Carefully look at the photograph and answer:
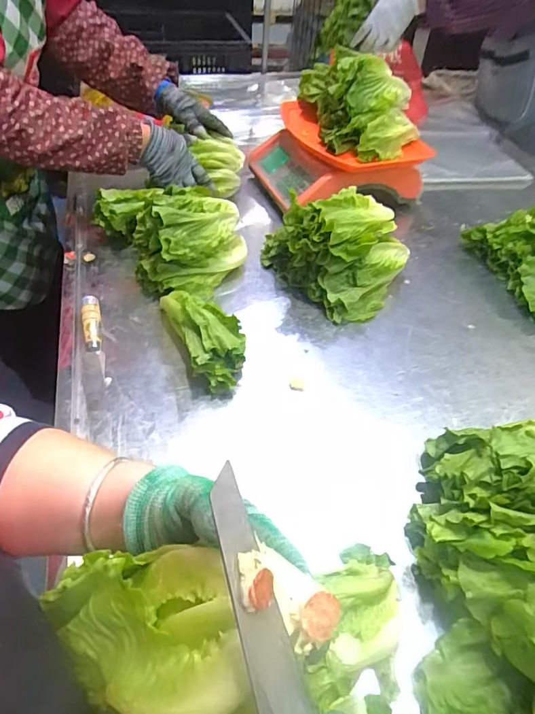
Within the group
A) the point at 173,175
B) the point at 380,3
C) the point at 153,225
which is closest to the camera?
the point at 153,225

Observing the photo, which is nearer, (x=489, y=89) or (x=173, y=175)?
(x=173, y=175)

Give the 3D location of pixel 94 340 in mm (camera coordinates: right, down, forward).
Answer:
(-233, -22, 612)

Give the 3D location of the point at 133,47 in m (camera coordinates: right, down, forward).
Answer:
(-0.264, -0.609, 0.893)

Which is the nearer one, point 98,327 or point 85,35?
point 98,327

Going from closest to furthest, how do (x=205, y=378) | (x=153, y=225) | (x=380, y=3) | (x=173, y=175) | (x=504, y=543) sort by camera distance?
(x=504, y=543), (x=205, y=378), (x=153, y=225), (x=173, y=175), (x=380, y=3)

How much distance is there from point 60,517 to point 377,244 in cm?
58.8

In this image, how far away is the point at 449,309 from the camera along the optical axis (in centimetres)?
74.2

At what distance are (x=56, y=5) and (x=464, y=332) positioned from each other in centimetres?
97.2

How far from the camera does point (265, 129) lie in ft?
3.920

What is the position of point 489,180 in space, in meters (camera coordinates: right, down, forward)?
(0.532, -0.421, 1.084)

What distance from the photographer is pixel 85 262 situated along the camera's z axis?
0.757 meters

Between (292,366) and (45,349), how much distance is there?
0.862 metres

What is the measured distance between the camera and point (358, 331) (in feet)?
2.277

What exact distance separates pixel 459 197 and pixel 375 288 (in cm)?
46.7

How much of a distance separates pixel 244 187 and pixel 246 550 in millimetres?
983

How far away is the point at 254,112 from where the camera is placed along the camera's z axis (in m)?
1.233

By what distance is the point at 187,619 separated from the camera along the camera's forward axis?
21.2cm

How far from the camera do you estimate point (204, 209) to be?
68.2 cm

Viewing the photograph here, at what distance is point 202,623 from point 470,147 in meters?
1.283

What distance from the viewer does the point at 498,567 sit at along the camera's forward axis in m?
0.406

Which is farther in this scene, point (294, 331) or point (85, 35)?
point (85, 35)

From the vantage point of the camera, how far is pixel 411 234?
903 millimetres
